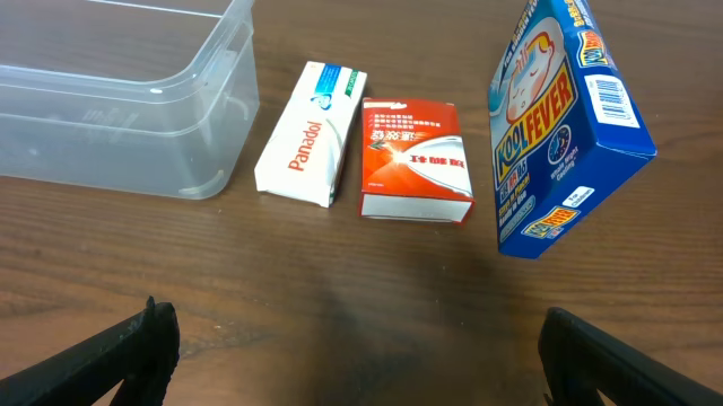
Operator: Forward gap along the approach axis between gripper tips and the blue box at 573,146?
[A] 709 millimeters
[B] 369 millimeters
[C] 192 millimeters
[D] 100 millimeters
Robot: [D] 100 millimeters
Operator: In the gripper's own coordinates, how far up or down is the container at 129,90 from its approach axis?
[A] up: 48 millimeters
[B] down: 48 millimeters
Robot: [A] up: 48 millimeters
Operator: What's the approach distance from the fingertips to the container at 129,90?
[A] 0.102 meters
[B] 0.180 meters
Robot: [A] 0.102 meters
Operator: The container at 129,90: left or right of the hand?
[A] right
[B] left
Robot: [B] left
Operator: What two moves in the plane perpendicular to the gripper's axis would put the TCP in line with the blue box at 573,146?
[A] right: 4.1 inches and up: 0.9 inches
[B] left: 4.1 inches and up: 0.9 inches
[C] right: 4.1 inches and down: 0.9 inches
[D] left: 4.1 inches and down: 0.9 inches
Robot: [A] right: 4.1 inches and up: 0.9 inches
